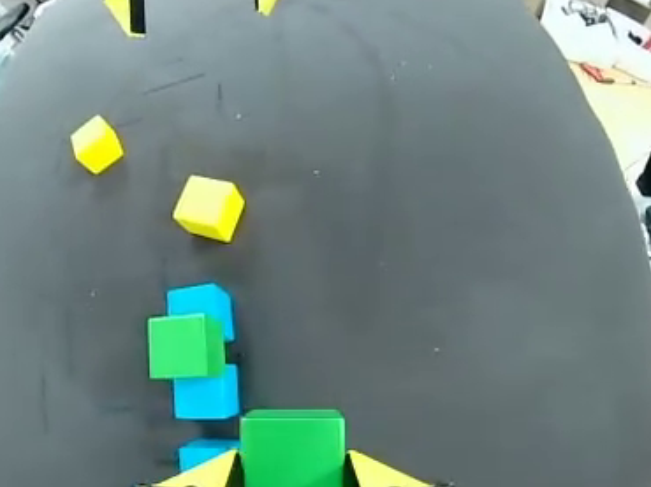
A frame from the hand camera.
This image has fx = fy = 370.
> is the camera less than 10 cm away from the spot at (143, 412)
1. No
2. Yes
1
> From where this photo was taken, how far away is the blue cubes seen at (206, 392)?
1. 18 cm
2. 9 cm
1
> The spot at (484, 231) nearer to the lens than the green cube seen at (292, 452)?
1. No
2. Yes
1
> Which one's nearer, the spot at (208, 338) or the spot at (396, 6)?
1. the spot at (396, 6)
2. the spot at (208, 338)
2
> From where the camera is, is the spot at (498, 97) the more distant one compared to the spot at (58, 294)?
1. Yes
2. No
1
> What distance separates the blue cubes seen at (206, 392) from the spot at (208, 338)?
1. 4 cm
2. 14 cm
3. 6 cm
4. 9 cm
1
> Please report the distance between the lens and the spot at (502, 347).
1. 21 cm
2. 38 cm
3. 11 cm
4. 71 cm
1
